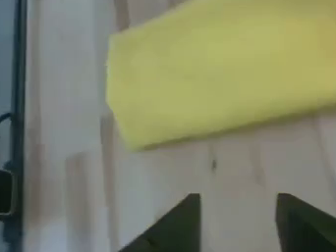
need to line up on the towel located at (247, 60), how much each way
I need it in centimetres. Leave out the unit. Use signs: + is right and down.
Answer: [1.9, -3.4]
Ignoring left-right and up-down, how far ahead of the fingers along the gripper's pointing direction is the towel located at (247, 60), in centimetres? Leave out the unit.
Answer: 15.2
